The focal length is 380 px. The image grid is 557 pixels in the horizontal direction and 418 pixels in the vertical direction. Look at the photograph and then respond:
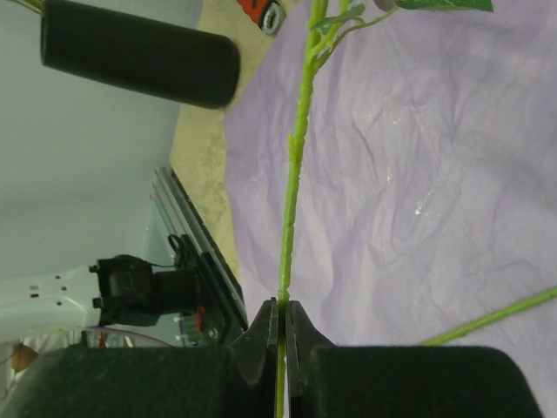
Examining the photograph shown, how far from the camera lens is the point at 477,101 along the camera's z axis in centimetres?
22.9

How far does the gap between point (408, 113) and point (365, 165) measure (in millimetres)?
53

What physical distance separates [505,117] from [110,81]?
409 millimetres

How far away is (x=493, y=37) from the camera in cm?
22.1

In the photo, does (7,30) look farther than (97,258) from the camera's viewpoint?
No

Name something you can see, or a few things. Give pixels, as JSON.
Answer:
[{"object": "green stem", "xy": [293, 174]}]

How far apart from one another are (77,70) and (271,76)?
213 millimetres

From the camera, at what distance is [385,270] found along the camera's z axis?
0.942 feet

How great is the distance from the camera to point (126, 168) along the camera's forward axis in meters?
0.733

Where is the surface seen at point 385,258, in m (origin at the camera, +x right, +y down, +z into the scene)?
(0.082, 0.038, 0.287)

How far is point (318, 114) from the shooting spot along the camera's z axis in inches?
13.75

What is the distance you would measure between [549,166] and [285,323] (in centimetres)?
17.5

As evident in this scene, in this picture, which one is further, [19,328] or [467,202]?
[19,328]

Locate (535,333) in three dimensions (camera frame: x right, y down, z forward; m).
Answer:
(0.141, 0.068, 0.200)

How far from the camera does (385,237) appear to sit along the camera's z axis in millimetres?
287

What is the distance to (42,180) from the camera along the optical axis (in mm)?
674

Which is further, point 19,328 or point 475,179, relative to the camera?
point 19,328

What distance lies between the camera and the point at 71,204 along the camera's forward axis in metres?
0.721
